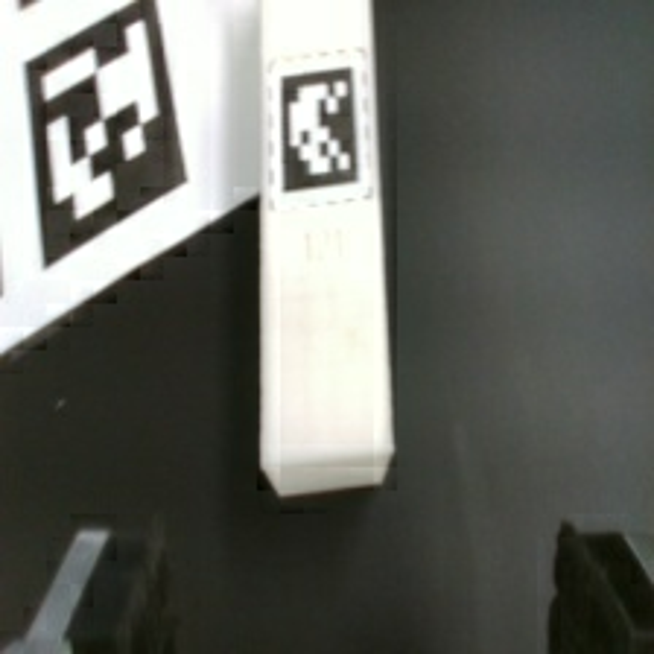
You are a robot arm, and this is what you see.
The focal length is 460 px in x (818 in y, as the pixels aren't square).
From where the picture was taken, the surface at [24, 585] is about 13.1cm away.
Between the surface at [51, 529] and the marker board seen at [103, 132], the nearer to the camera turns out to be the surface at [51, 529].
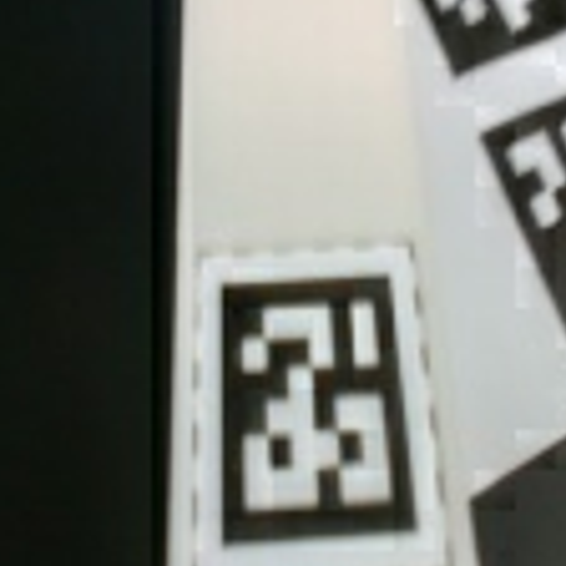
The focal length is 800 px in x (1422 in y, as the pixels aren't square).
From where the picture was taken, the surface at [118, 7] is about 25.4cm away.
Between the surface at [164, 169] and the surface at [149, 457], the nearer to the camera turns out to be the surface at [149, 457].
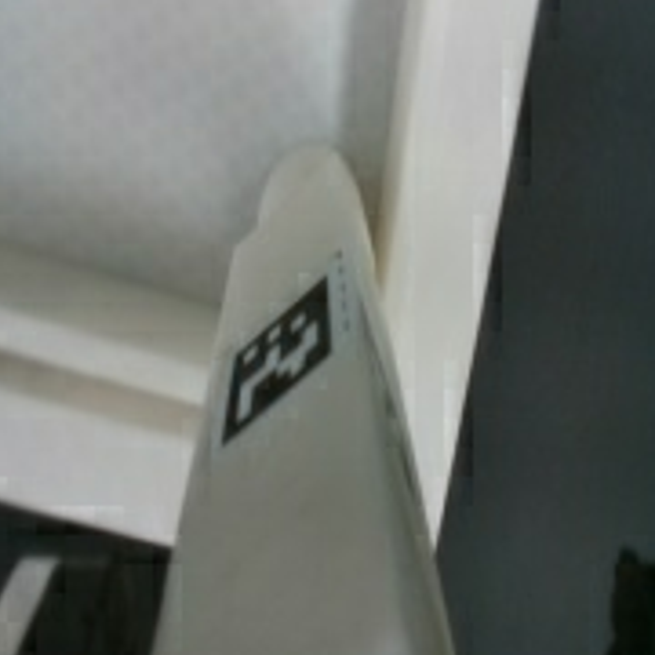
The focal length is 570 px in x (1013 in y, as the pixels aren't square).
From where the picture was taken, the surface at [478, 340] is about 18.9cm away.
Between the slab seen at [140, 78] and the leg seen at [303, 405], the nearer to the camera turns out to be the leg.
